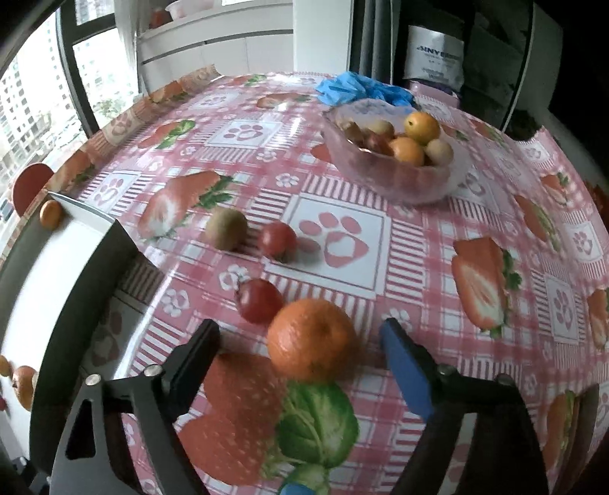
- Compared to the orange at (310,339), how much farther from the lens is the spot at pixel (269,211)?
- 8.0 centimeters
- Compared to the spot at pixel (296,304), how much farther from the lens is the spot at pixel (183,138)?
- 14.2 centimeters
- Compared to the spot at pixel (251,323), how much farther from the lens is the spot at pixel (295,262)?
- 2.7 centimeters
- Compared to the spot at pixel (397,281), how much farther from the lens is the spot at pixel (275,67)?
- 81.5 centimeters
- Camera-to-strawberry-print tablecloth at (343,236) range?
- 15.3 centimeters
